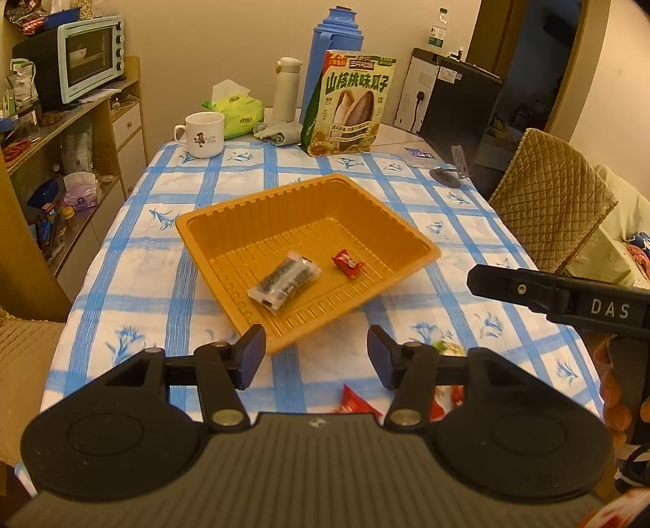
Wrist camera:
Query: please estimate depth for pixel (x=244, y=298)
Result: 0.351 m.
Query: distance from camera to pixel (x=529, y=176)?
Result: 0.848 m.
Query: Depth to pixel (x=96, y=244), please.
Result: 0.902 m.
Query: Checking: how far is pixel (x=433, y=135) from my camera right now?
Result: 1.057 m.
Query: Depth of pixel (x=528, y=102) from the viewer?
Result: 3.189 m.
